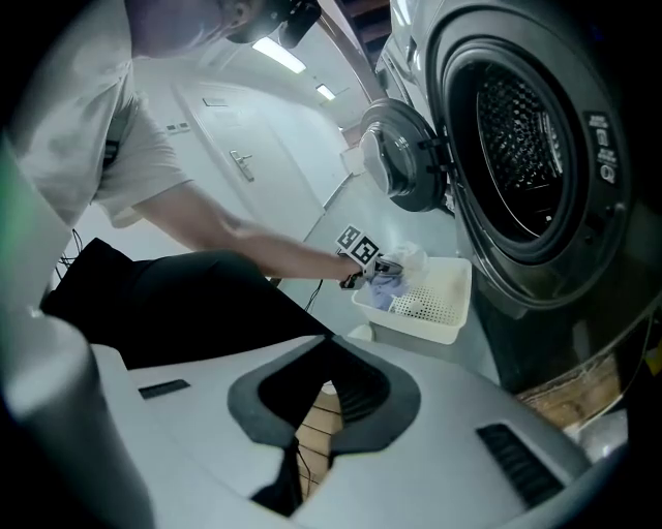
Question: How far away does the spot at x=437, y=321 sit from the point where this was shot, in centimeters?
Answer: That's 45.9 cm.

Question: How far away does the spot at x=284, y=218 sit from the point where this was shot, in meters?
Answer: It's roughly 1.511 m from the lens.

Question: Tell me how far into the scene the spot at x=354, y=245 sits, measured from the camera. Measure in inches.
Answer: 13.5 in from the camera.

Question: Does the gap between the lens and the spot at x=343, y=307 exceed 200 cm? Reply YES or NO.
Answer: NO

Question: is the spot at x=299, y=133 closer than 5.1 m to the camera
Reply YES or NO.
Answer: YES

